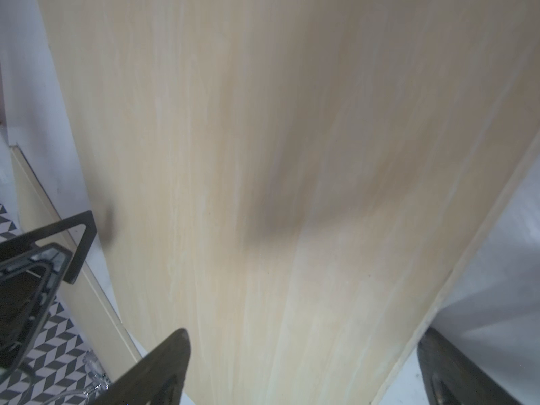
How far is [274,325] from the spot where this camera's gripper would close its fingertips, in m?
0.04

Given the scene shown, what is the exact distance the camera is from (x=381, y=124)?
6.9 cm

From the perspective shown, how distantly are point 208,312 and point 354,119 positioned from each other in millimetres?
153

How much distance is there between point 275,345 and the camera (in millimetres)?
133

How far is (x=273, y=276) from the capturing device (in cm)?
11.5

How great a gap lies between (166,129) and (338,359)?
14.2 cm

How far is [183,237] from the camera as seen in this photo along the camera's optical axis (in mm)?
152

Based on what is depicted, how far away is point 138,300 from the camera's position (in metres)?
0.25

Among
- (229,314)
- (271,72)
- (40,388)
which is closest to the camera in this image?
(271,72)

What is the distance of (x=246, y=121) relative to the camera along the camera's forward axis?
9.6 centimetres

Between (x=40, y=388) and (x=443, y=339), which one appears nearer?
(x=443, y=339)

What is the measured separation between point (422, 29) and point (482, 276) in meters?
0.07

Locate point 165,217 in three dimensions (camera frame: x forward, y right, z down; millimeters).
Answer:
(158, -70, 10)

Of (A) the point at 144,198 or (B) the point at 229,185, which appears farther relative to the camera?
(A) the point at 144,198

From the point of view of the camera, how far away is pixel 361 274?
8.7cm

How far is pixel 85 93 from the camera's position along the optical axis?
17.1cm

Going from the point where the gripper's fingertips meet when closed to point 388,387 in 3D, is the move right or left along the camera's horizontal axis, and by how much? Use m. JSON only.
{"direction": "right", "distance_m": 0.043}

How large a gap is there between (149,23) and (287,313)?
0.15m

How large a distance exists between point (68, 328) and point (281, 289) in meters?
0.80

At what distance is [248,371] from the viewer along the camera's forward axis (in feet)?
0.53

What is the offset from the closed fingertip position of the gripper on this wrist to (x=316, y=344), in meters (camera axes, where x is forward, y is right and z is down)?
(0.020, 0.014, 0.015)

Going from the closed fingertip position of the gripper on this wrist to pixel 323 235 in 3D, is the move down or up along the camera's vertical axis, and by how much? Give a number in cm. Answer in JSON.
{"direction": "up", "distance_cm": 4.0}

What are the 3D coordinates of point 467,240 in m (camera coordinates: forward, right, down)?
(0.064, 0.059, 0.011)

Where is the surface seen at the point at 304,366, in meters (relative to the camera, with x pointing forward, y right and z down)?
(0.123, 0.020, 0.085)

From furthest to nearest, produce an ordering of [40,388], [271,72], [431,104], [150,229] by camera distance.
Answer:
[40,388], [150,229], [271,72], [431,104]

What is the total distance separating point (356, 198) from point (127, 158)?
0.16 metres
